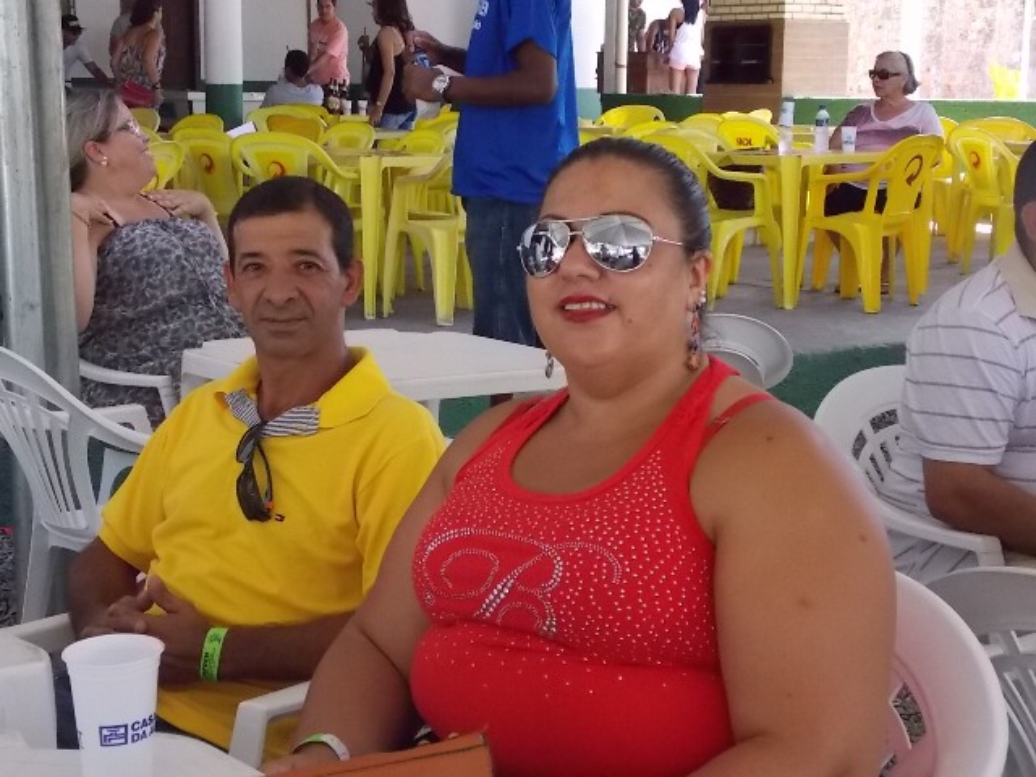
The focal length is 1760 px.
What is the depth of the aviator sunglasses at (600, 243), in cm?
163.0
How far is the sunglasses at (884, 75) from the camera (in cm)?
920.0
